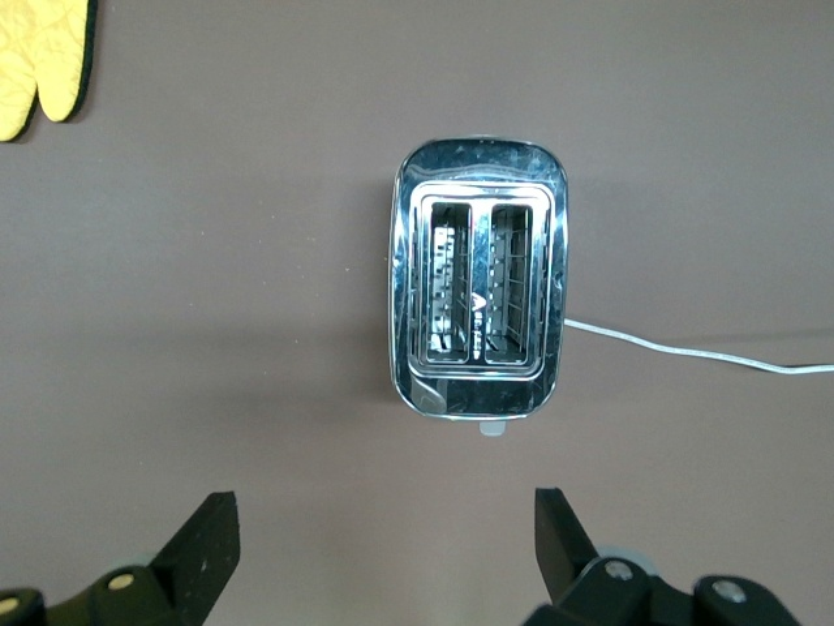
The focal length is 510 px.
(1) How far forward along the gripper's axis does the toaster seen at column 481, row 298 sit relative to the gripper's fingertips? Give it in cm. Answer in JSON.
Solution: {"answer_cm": 28.4}
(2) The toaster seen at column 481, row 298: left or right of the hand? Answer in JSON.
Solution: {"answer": "right"}
